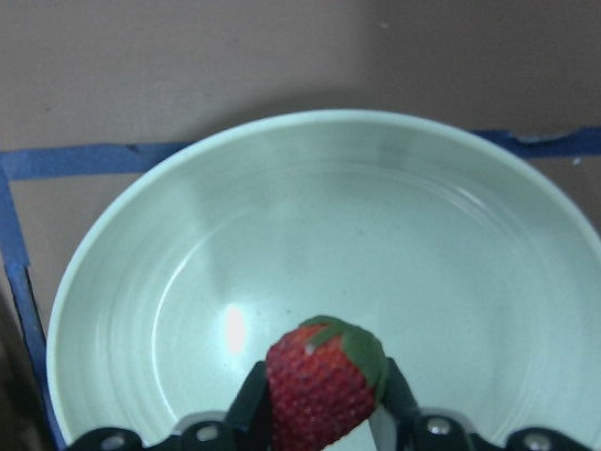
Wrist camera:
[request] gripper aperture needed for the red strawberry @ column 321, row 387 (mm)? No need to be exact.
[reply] 31 mm.
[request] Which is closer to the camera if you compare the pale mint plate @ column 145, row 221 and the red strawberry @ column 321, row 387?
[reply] The red strawberry.
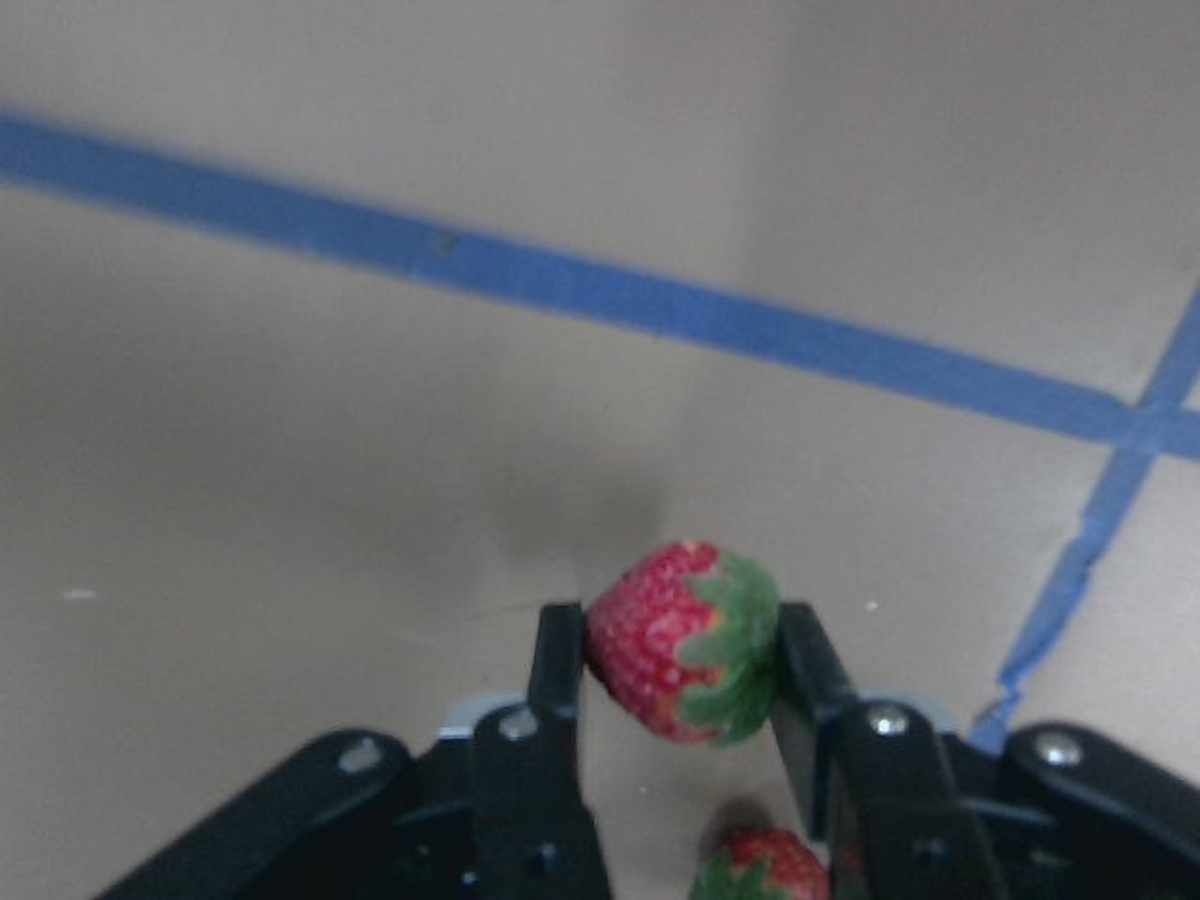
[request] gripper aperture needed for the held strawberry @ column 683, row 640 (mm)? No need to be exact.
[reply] 29 mm.
